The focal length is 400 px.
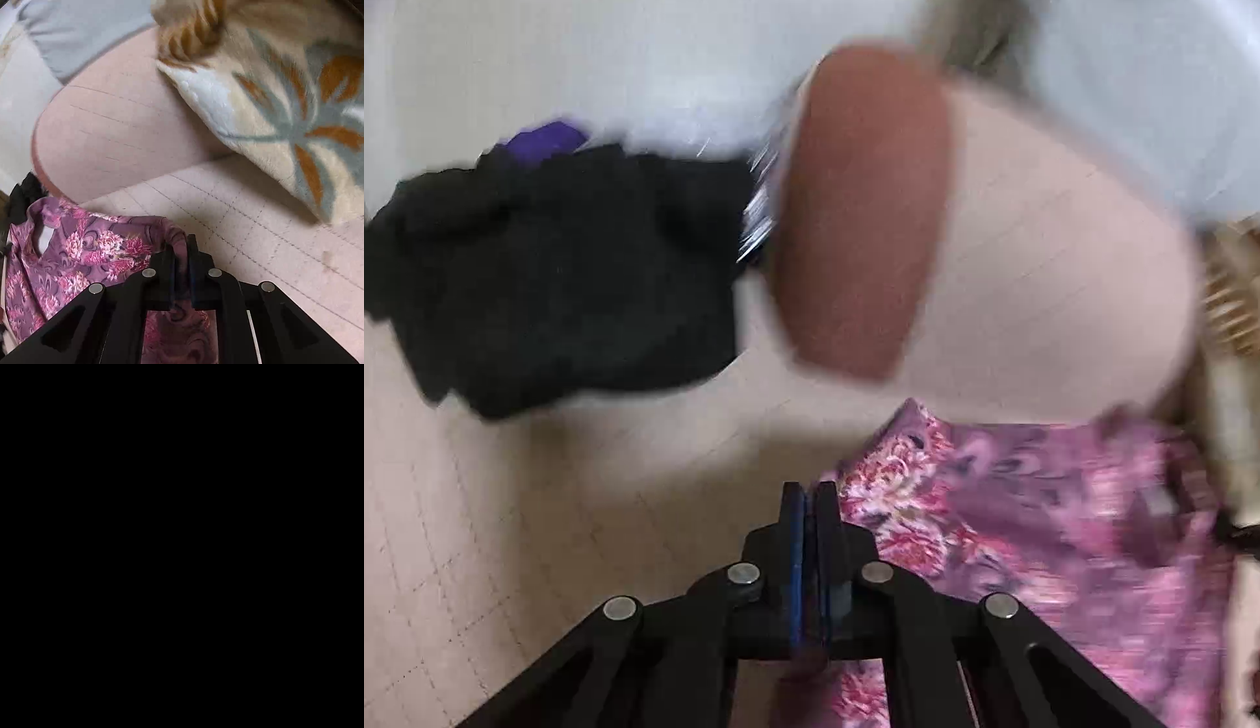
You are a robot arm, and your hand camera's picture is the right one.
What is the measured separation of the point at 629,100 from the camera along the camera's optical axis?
0.384 metres

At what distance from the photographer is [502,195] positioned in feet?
0.557

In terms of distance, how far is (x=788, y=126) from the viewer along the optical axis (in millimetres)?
252

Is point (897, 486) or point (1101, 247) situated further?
point (1101, 247)

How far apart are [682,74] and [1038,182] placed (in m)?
0.400

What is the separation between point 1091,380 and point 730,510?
12.22 inches

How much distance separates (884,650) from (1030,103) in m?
0.399

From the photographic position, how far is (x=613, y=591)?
151 mm

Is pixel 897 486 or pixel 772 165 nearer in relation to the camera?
pixel 897 486

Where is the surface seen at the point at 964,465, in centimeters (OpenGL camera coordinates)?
(7.3, -4.8, -17.9)

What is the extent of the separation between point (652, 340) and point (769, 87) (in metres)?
0.352

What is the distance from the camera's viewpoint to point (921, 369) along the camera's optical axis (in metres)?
0.283

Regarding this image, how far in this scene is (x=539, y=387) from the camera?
7.44 inches

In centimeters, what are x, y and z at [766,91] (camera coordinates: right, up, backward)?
(-5.2, 31.7, -38.6)

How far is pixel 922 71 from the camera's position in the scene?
25.2 centimetres

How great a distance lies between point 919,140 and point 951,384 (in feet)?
0.581

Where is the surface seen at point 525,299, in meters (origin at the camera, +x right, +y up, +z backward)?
(-0.153, 0.036, -0.173)

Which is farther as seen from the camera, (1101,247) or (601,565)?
(1101,247)

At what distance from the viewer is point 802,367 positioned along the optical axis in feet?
0.920

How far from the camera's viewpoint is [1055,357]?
278 mm

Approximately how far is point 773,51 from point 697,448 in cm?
42.5

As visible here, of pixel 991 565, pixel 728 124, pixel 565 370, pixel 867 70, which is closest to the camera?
pixel 991 565

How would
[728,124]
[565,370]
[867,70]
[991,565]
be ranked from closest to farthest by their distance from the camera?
[991,565] → [565,370] → [867,70] → [728,124]
